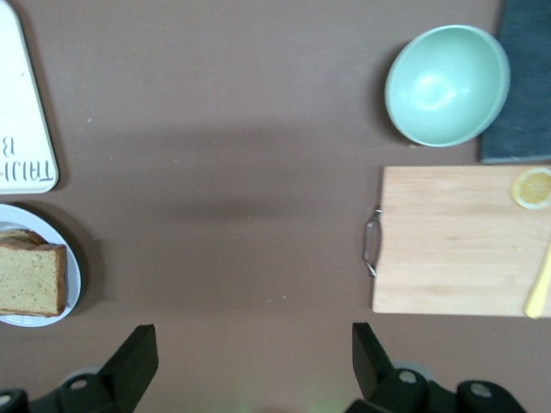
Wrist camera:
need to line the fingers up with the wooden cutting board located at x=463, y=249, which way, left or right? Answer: Right
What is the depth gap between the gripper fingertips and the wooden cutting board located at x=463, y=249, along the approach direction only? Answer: 12.6 inches
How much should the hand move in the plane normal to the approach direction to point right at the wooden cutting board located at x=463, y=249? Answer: 11.4 inches to the right, then 1.6 inches down
